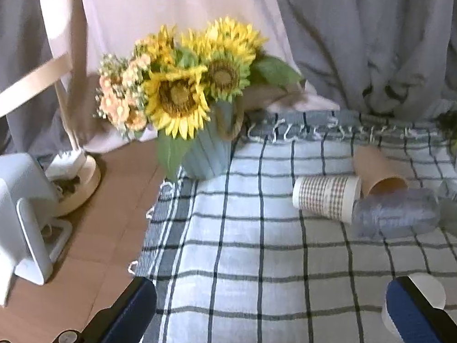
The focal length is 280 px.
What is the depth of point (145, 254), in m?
0.39
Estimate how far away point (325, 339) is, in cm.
29.5
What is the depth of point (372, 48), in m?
0.46
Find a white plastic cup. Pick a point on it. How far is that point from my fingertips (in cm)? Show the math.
Where the fingertips would meet: pixel (270, 271), depth ≈ 13.1 cm
White plastic cup: pixel (331, 196), depth ≈ 38.7 cm
Forward = object depth - fingertip depth = 38.7 - 13.1 = 25.6 cm
Right of the fingertips ≈ 8.5 cm
Down from the fingertips ≈ -3.7 cm
Straight-line distance = sqrt(forward^2 + right^2 + down^2) = sqrt(25.6^2 + 8.5^2 + (-3.7)^2) = 27.2 cm
